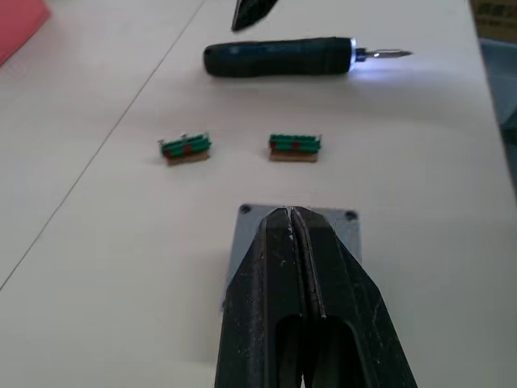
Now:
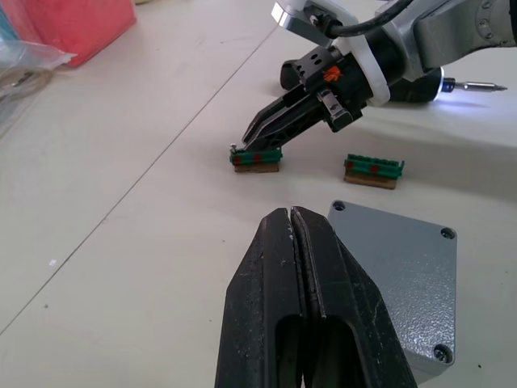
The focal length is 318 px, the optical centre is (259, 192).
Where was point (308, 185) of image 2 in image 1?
[237, 169]
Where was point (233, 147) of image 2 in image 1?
[161, 142]
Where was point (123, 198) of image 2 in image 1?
[61, 206]
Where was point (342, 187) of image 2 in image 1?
[269, 168]
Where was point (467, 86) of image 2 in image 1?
[377, 54]
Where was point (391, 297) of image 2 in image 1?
hidden
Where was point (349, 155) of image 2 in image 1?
[271, 135]
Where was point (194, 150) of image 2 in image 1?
[126, 148]
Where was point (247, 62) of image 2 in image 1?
[172, 49]
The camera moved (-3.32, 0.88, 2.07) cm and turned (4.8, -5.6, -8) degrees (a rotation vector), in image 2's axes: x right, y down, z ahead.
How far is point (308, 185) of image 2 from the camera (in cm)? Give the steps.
Match in image 1: (237, 169)
Lens distortion: small
With the camera's turn undone = (237, 169) rotated by (-4.8, 5.6, 8) degrees = (270, 195)
Parallax in x = 270 - 308 = -38 px
Pixels from centre = 270 - 259 = 11 px
Depth = (focal length * move right - pixels from centre * move ahead) / parallax = (318 * (-3.32) - 11 * 2.07) / (-38) = (-1055.76 - 22.77) / (-38) = -1078.53 / (-38) = 28.4 cm
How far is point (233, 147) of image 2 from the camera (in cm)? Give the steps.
Match in image 1: (161, 142)
Lens distortion: small
With the camera's turn undone = (161, 142) rotated by (-4.8, 5.6, 8) degrees = (201, 159)
Parallax in x = 201 - 233 = -32 px
Pixels from centre = 201 - 259 = -58 px
Depth = (focal length * move right - pixels from centre * move ahead) / parallax = (318 * (-3.32) - (-58) * 2.07) / (-32) = (-1055.76 - (-120.06)) / (-32) = -935.7 / (-32) = 29.2 cm
